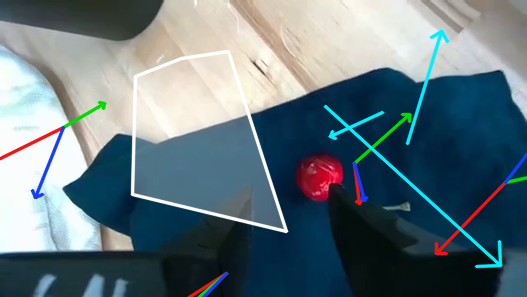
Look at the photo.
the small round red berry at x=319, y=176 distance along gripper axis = 1.7 cm
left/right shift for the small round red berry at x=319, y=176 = right: 1.3 cm
